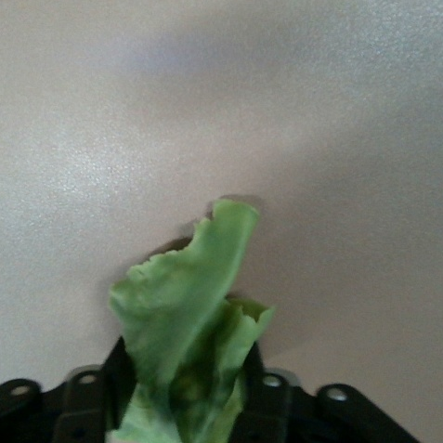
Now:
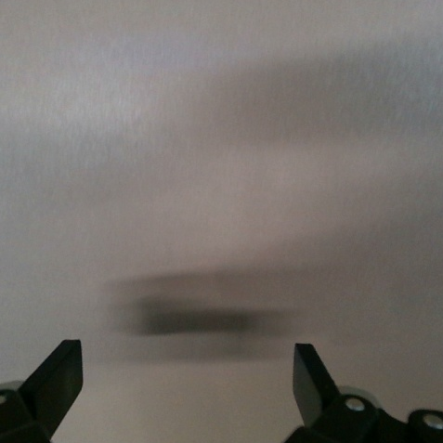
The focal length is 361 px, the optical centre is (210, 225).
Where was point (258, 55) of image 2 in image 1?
[361, 156]
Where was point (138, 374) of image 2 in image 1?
out of view
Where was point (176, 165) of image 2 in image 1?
[299, 278]
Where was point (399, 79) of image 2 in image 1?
out of view
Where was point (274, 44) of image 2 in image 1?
[374, 142]
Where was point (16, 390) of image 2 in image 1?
on the gripper
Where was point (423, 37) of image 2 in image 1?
out of view
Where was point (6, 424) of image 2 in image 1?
on the gripper
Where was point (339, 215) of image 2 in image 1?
out of view
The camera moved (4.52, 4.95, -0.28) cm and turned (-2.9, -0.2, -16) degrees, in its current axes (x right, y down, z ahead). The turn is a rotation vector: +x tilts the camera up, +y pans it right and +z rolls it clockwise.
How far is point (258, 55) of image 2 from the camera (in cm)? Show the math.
Match in image 1: (361, 156)
Lens distortion: small
With the camera's turn undone = (361, 156) rotated by (2.9, 0.2, 16) degrees = (380, 182)
Disparity in y = 182 − 55 = 127 px
Pixels from centre = 182 − 225 = -43 px
Depth = (focal length × move down − pixels from centre × move ahead) ÷ disparity = (361 × 4.95 − (-43) × (-0.28)) ÷ 127 = (1786.95 − 12.04) ÷ 127 = 1774.91 ÷ 127 = 14.0 cm
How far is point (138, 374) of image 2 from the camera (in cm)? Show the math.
Match in image 1: out of view, so can't triangulate
Depth by eye ≈ 18.9 cm
